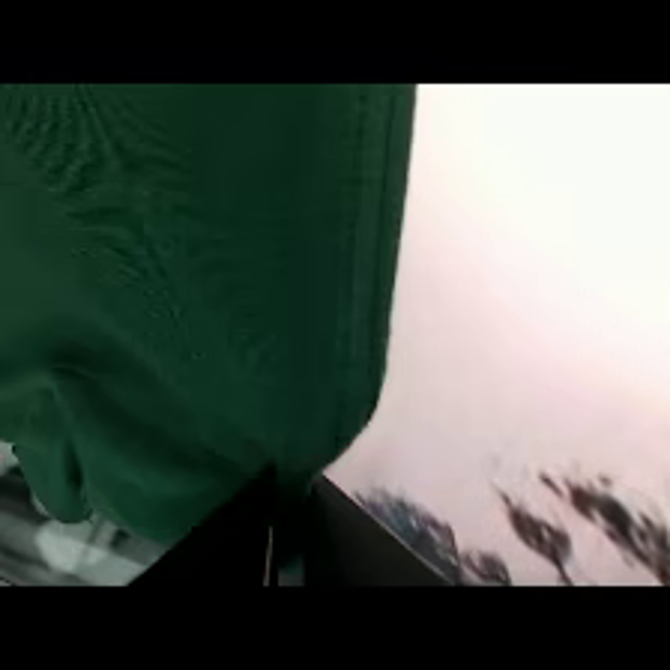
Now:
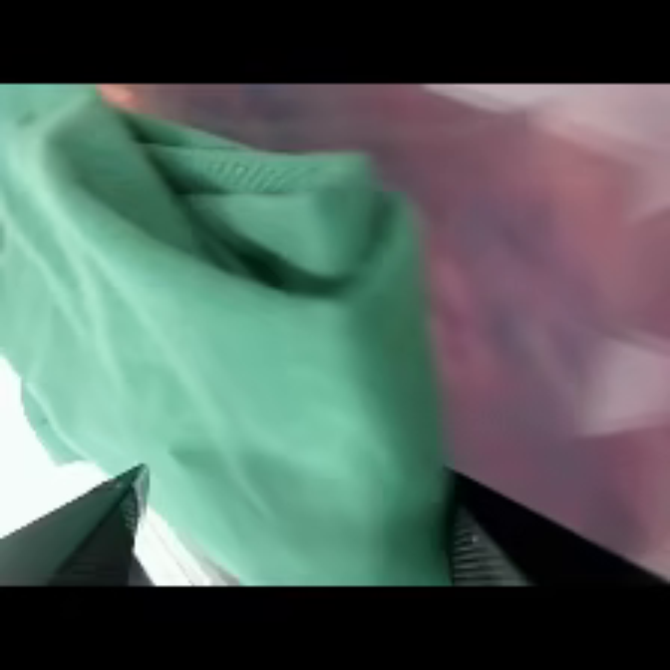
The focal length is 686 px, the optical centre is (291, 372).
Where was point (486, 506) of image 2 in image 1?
on the gripper
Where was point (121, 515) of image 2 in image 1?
on the gripper
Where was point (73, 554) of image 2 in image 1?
on the gripper
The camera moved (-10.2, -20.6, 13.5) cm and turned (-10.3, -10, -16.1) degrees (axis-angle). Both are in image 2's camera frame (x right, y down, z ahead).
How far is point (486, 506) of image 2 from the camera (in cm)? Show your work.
Same point in image 1: it moves with the camera, so can't triangulate
Depth by eye ≈ 15.9 cm
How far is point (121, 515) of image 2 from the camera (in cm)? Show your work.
Same point in image 1: it moves with the camera, so can't triangulate
Depth by eye ≈ 17.3 cm
